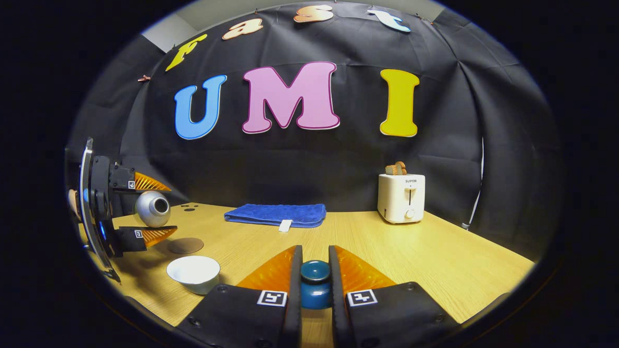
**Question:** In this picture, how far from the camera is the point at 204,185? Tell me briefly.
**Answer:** In this image, the depth of the point at 204,185 is roughly 73cm.

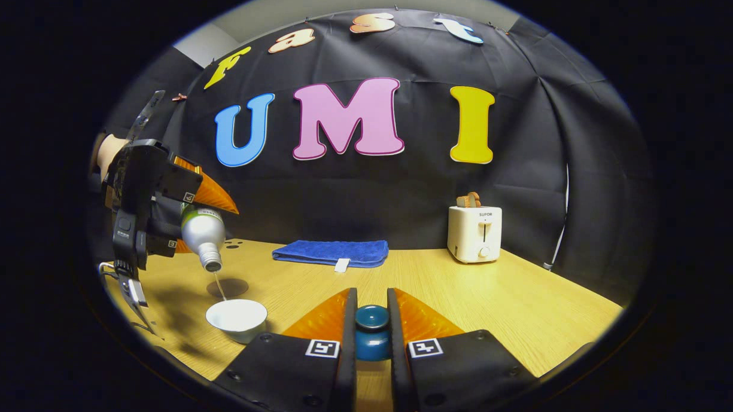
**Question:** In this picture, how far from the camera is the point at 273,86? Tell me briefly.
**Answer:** In this image, the depth of the point at 273,86 is roughly 58cm.

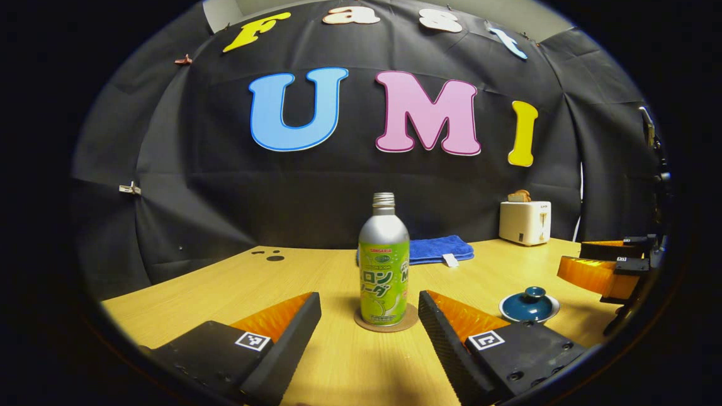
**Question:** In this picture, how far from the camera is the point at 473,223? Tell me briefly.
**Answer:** In this image, the depth of the point at 473,223 is roughly 65cm.

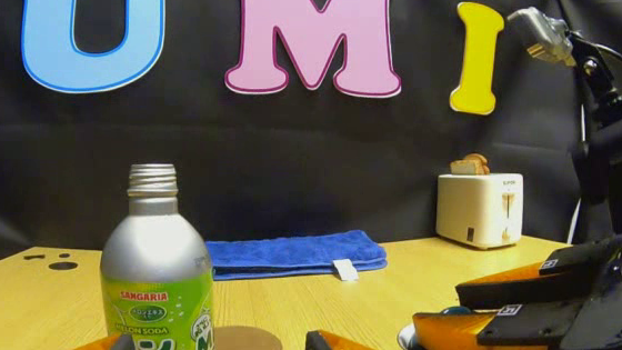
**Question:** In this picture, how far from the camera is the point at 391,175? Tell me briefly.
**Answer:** In this image, the depth of the point at 391,175 is roughly 76cm.

